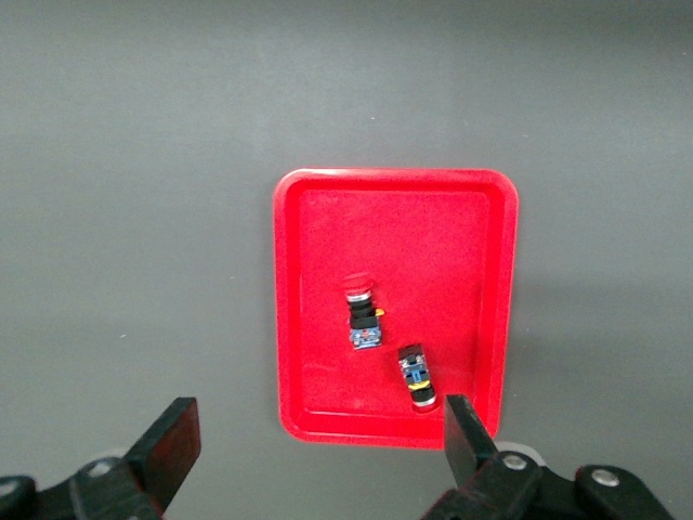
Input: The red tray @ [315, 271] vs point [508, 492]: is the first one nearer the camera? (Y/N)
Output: N
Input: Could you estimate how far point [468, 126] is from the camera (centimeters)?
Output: Roughly 46.1 centimeters.
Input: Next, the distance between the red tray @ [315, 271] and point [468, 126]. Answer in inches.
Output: That's roughly 9.4 inches.
